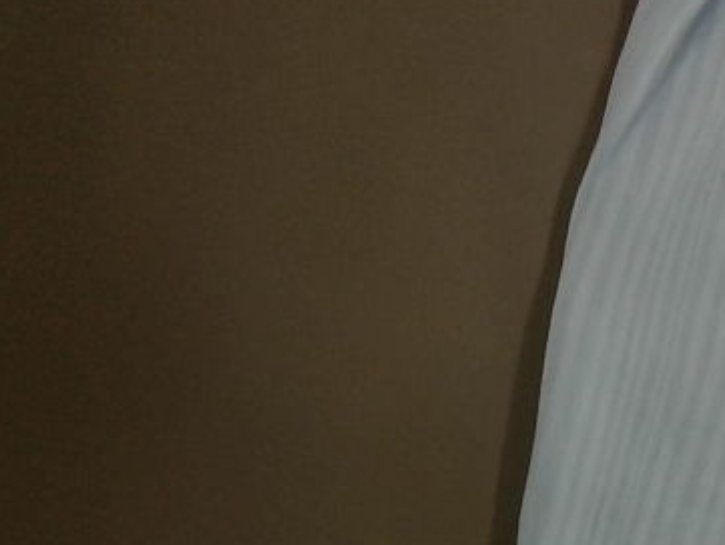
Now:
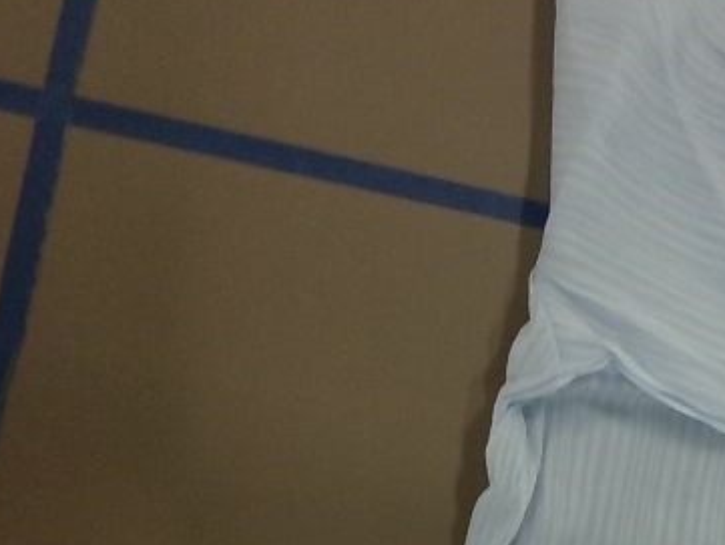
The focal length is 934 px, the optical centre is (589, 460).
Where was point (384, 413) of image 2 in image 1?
out of view
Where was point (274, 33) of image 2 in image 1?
out of view
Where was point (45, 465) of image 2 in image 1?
out of view
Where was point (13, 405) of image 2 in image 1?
out of view
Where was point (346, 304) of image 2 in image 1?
out of view
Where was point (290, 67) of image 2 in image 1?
out of view
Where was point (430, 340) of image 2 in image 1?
out of view
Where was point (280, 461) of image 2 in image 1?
out of view
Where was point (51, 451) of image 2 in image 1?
out of view
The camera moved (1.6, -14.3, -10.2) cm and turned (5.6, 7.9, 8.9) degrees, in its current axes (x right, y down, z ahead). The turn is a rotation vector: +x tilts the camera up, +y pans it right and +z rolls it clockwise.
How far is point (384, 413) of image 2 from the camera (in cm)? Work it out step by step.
Match in image 1: out of view, so can't triangulate
Depth by eye ≈ 32.9 cm
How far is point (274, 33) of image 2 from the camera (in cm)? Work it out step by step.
Match in image 1: out of view, so can't triangulate
Depth by eye ≈ 33.9 cm
